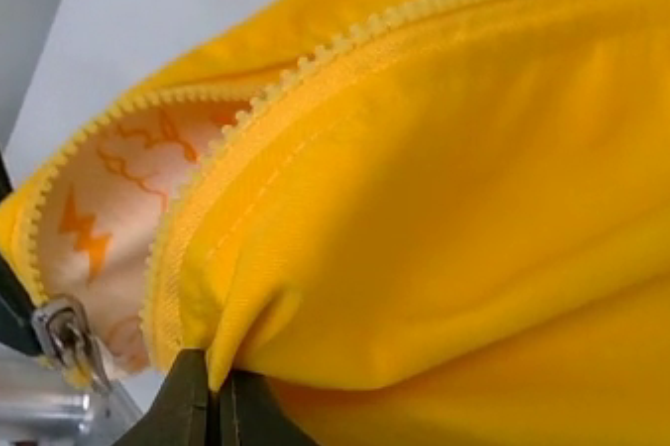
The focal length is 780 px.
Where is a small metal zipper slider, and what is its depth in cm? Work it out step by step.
Location: (64, 332)
Opposite edges: (50, 359), (95, 340)
Apparent size = sqrt((95 - 50)**2 + (359 - 340)**2) = 49 px
Physical size ~ 1.1 cm
Depth = focal length * physical size / apparent size = 780 * 1.1 / 49 = 17.5 cm
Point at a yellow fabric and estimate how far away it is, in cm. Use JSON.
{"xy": [526, 248], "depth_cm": 15.9}
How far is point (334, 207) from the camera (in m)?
0.13
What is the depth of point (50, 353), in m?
0.18
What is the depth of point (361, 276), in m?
0.14
